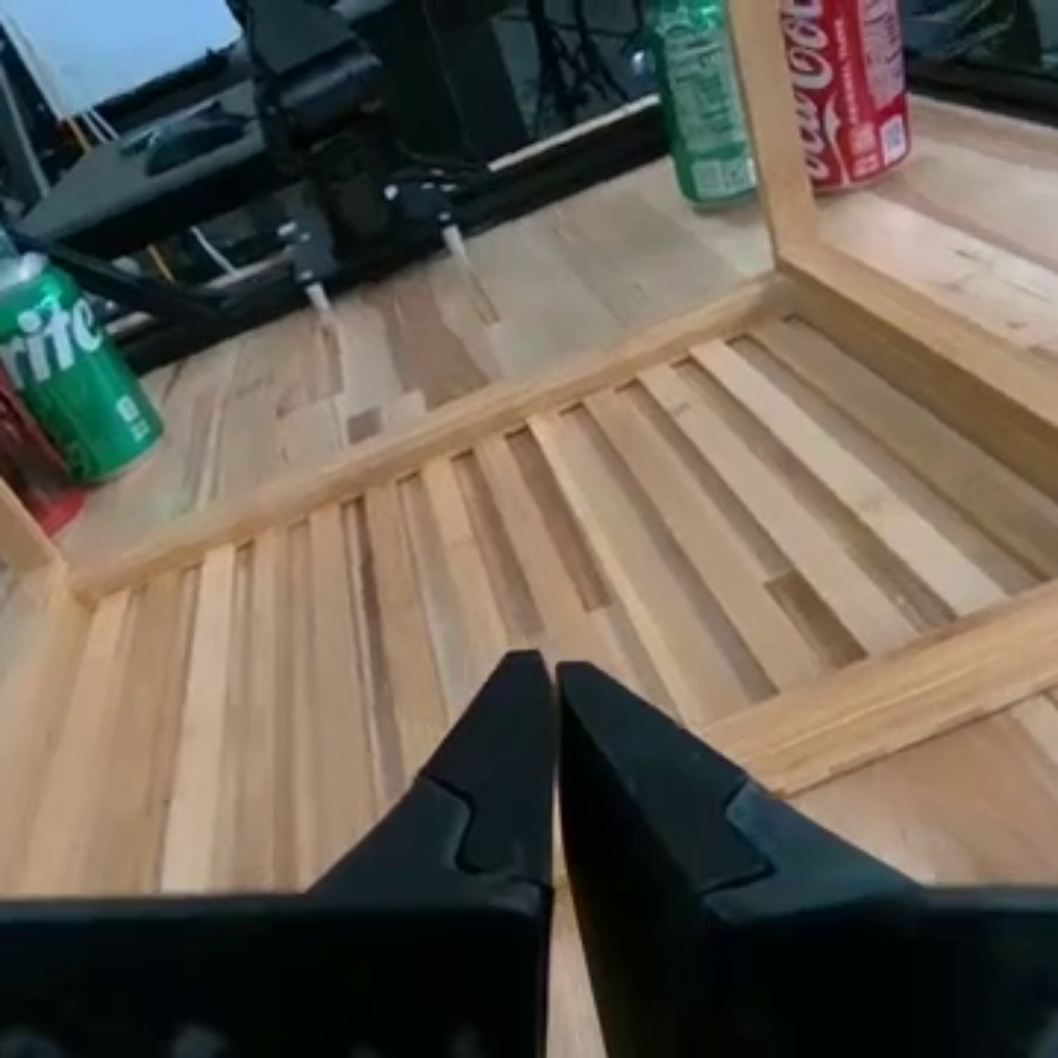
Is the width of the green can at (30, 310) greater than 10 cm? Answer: no
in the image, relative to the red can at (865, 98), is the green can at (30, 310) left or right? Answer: left
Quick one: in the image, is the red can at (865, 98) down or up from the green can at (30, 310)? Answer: up
